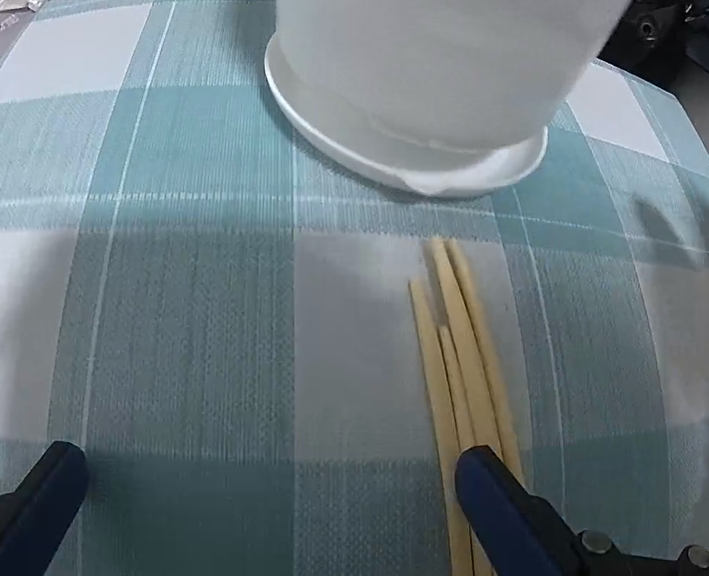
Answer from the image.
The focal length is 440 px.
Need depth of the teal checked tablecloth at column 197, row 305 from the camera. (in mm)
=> About 123 mm.
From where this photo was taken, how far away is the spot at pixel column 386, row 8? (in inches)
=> About 4 in.
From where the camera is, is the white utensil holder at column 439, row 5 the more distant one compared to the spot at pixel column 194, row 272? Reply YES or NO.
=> NO.
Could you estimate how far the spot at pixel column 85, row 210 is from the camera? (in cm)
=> About 13 cm.
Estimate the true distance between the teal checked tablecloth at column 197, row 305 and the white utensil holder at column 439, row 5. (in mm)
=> About 105 mm.
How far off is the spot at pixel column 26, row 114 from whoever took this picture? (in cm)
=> About 14 cm.
